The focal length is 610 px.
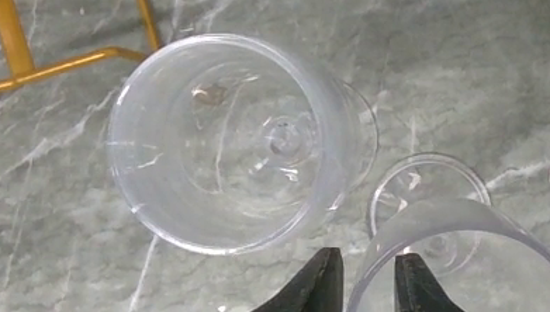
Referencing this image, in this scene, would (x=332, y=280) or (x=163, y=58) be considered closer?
(x=332, y=280)

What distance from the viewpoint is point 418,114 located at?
325 millimetres

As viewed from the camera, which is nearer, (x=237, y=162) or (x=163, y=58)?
(x=163, y=58)

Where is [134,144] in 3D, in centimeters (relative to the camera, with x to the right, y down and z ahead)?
(-3.6, -0.3, 17.2)

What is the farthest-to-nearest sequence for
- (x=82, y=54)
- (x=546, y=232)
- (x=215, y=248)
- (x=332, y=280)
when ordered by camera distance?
(x=82, y=54)
(x=546, y=232)
(x=215, y=248)
(x=332, y=280)

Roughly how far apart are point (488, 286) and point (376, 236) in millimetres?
68

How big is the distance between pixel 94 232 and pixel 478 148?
0.722 feet

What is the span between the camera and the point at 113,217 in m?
0.364

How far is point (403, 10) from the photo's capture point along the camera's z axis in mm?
325

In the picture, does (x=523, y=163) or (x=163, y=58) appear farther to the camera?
(x=523, y=163)

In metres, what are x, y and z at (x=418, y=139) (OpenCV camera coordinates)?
(0.078, -0.009, 0.326)

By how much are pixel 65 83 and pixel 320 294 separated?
0.943ft

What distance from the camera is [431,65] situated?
1.059 feet

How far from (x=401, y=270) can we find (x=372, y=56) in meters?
0.224

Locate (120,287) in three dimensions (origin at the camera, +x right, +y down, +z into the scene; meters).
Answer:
(-0.085, 0.075, 0.364)

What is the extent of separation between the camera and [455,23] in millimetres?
319

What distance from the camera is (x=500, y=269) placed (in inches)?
12.35

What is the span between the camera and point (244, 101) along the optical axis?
346 mm

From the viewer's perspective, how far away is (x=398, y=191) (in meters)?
0.329

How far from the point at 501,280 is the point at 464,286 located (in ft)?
0.067

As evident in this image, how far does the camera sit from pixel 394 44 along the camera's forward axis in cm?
32.7

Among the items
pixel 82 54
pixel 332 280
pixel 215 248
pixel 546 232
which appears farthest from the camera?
pixel 82 54

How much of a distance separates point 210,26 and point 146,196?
19.4 cm
